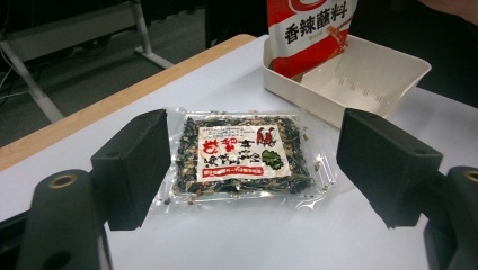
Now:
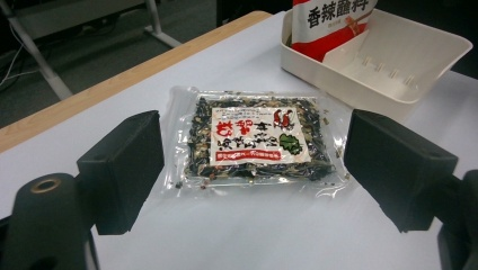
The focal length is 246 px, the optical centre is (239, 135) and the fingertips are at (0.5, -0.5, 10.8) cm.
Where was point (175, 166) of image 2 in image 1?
[164, 183]
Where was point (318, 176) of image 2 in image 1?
[298, 189]
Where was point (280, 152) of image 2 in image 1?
[262, 167]
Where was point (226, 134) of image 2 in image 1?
[212, 152]
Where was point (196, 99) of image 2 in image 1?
[184, 119]
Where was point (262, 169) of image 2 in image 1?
[245, 184]
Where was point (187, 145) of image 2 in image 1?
[175, 163]
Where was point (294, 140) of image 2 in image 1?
[276, 155]
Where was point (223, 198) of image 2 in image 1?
[210, 213]
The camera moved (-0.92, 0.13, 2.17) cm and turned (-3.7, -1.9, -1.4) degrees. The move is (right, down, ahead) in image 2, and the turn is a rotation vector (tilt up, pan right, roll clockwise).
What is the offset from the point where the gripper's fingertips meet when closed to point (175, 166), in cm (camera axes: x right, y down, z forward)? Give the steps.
Same point in image 1: (164, 183)
Lens distortion: small
With the camera's turn undone = (164, 183) rotated by (3.7, 1.9, 1.4) degrees = (173, 165)
Shift in x = 173 − 175 = -2 px, too small to triangulate
Depth ≈ 28.7 cm
Right of the camera = (x − centre x) × depth / focal length = (175 − 239) × 28.7 / 246 = -7.5 cm
Down from the camera = (y − centre y) × depth / focal length = (166 − 135) × 28.7 / 246 = 3.6 cm
From the fingertips = (right, down, depth) − fingertips = (-7.5, 3.6, 28.7) − (0.5, -0.5, 10.8) = (-8.0, 4.1, 17.9) cm
Between the fingers? no
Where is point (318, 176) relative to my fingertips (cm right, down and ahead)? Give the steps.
Same point in image 1: (298, 189)
Lens distortion: small
With the camera's turn undone = (298, 189) rotated by (3.7, 1.9, 1.4) degrees = (305, 174)
Shift in x = 305 − 318 = -13 px
Pixels from centre = 305 − 239 = 66 px
Depth = (focal length × move right − pixels from centre × move ahead) / shift = (246 × (-0.92) − 66 × 2.17) / (-13) = (-226.32 − 143.22) / (-13) = -369.54 / (-13) = 28.4 cm
Right of the camera = (x − centre x) × depth / focal length = (318 − 239) × 28.4 / 246 = 9.1 cm
Down from the camera = (y − centre y) × depth / focal length = (176 − 135) × 28.4 / 246 = 4.7 cm
From the fingertips = (right, down, depth) − fingertips = (9.1, 4.7, 28.4) − (0.5, -0.5, 10.8) = (8.6, 5.2, 17.6) cm
Between the fingers? no
